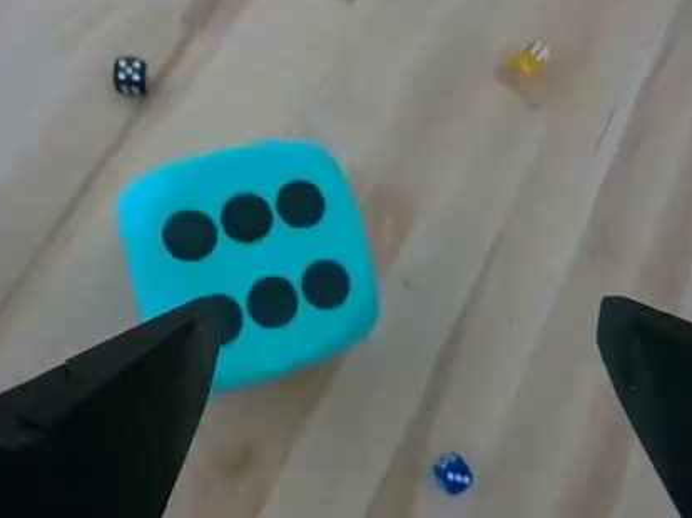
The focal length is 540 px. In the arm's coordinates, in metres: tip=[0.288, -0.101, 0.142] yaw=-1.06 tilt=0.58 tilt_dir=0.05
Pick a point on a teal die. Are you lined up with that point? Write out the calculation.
Teal die: at (243, 219)
Where the gripper would land: (331, 314)
Gap right in the image ≈ -0.030 m
Gap up in the image ≈ 0.032 m
Image right, in the arm's axes = (cos(yaw), sin(yaw)) = (cos(-1.06), sin(-1.06)) = (0.489, -0.872)
Image up, in the arm's axes = (-sin(yaw), cos(yaw)) = (0.872, 0.489)
Move = gap right × image right + gap up × image up = -0.030 × (0.489, -0.872) + 0.032 × (0.872, 0.489) = (0.013, 0.042) m
Goal = tip + move = (0.288, -0.101) + (0.013, 0.042) = (0.301, -0.059) m
Length of the move = √(0.013² + 0.042²) = 0.044 m
Lined up (within 0.02 m)? 0.044 ≥ 0.02, so no
